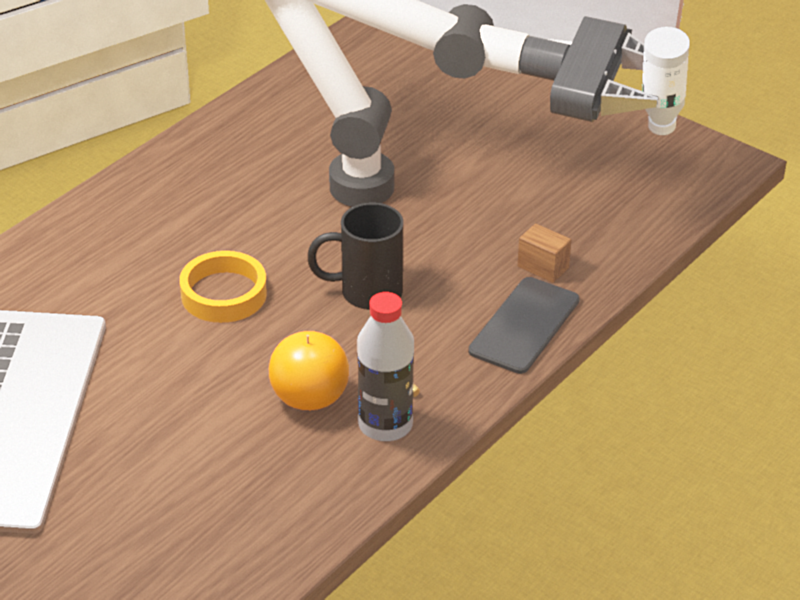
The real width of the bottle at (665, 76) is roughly 4 cm.
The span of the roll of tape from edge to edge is 9 cm.
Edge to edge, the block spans 6 cm.
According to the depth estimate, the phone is 196 cm from the camera.
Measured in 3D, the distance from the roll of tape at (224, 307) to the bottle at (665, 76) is 53 cm.
